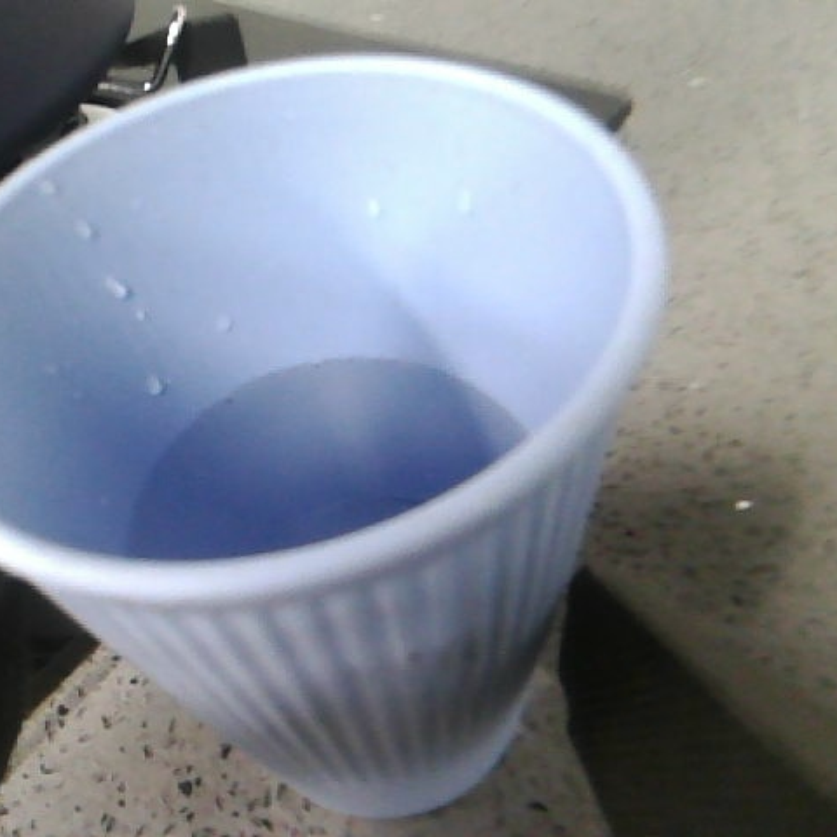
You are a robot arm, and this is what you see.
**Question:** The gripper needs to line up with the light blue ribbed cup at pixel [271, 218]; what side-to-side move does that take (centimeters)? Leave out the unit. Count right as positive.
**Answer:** -0.5

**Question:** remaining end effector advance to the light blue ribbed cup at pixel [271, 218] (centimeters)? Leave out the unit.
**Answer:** 3.1

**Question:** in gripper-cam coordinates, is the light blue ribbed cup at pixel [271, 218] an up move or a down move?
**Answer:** up

